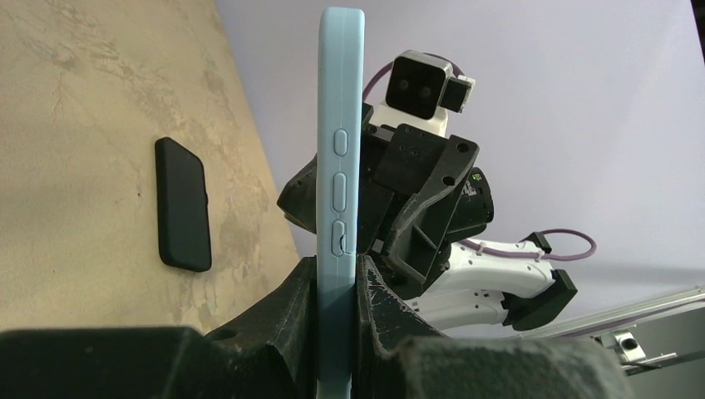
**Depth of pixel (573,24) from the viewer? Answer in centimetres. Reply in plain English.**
Pixel (573,24) has a depth from the camera of 72 centimetres.

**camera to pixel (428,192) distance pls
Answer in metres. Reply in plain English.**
From the lens, pixel (428,192) is about 0.21 metres away.

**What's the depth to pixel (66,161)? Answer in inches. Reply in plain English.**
From the lens, pixel (66,161) is about 11 inches away.

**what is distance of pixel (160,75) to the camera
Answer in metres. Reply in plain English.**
From the lens, pixel (160,75) is about 0.45 metres away.

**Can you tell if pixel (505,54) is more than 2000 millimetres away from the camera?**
no

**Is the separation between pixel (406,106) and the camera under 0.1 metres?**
no

